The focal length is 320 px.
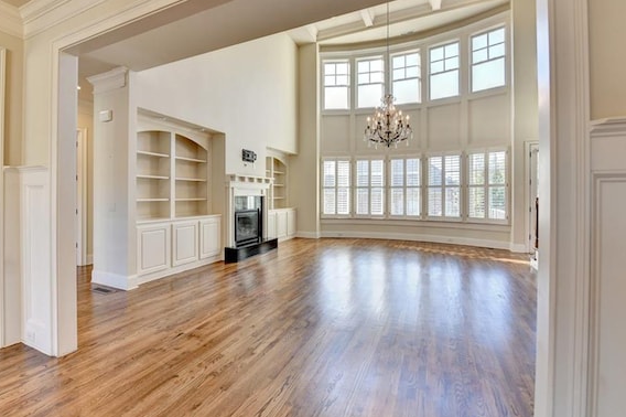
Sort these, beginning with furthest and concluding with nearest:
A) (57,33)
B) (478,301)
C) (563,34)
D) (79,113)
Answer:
(79,113) → (478,301) → (57,33) → (563,34)

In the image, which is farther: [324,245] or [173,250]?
[324,245]

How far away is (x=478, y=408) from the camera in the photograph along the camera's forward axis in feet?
6.27

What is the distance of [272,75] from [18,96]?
593 cm

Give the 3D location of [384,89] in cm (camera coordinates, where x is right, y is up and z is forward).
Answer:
(205, 344, 907)

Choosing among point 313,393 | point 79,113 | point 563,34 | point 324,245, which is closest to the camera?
point 563,34

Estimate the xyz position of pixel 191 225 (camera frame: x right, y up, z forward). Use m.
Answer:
(-2.09, -0.29, 5.38)

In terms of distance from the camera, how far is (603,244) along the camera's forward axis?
1040 millimetres

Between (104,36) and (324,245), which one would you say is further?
(324,245)

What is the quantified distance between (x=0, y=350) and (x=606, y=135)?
404cm

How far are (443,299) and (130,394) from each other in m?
3.32

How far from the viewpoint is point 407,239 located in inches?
345

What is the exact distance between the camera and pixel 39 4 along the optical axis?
246 centimetres

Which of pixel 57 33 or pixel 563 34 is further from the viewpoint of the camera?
pixel 57 33

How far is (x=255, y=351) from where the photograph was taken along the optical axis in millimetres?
2584

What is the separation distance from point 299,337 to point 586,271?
2268mm

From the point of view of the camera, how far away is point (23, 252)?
2670mm

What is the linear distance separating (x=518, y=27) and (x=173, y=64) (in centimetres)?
720

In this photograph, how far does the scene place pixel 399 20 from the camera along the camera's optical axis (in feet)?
26.3

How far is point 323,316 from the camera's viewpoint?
3.35m

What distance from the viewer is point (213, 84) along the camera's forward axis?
5.77 meters

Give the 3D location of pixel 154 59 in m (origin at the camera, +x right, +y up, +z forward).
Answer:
(-2.01, 1.90, 3.92)

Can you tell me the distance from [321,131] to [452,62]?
3.94 metres
